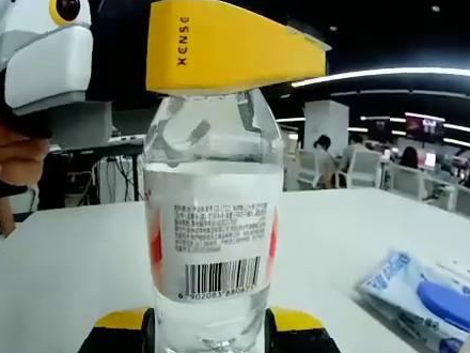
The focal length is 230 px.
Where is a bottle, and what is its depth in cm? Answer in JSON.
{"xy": [214, 147], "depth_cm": 6.6}
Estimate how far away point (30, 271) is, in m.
0.20
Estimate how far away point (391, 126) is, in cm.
214.7
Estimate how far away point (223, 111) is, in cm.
6.6
